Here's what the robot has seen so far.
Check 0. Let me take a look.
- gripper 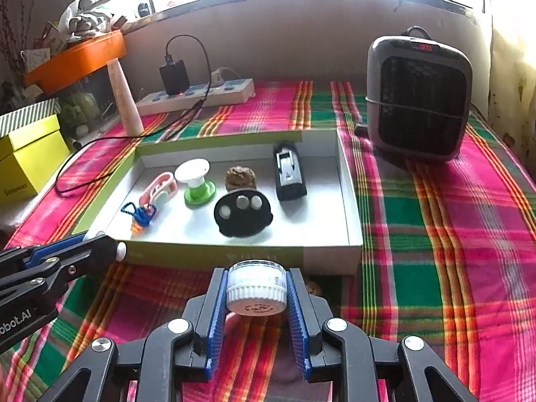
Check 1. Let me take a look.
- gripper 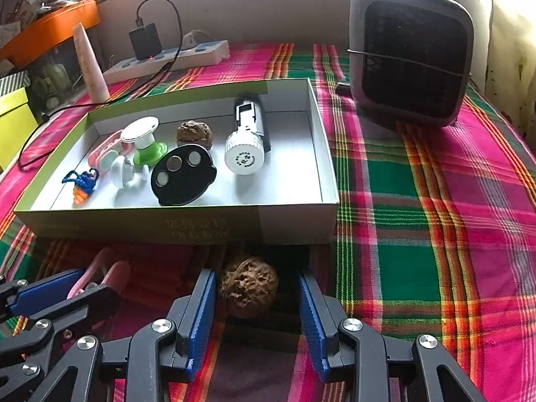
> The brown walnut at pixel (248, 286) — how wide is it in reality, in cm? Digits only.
2.5
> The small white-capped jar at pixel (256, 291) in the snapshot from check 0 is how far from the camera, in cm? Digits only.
10.2
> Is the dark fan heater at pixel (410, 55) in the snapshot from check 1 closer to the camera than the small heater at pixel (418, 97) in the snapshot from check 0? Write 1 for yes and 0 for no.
1
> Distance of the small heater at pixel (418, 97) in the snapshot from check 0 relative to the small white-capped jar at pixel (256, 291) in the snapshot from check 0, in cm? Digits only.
23.7
